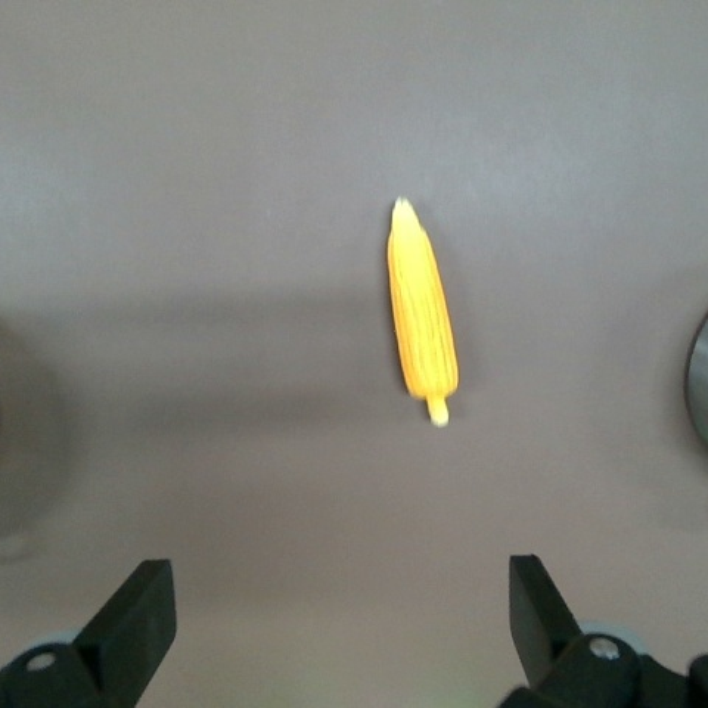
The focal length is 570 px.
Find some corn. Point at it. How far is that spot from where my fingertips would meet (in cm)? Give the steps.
Where the fingertips would meet: pixel (343, 564), depth ≈ 16.4 cm
Corn: pixel (422, 317), depth ≈ 49.4 cm
Forward = object depth − fingertip depth = 49.4 − 16.4 = 33.0 cm
Right of the fingertips ≈ 4.7 cm
Down from the fingertips ≈ -9.3 cm
Distance = √(forward² + right² + down²) = √(33.0² + 4.7² + (-9.3)²) = 34.6 cm
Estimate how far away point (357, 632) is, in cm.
61.5
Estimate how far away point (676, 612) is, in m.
0.603
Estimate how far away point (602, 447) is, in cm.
56.5
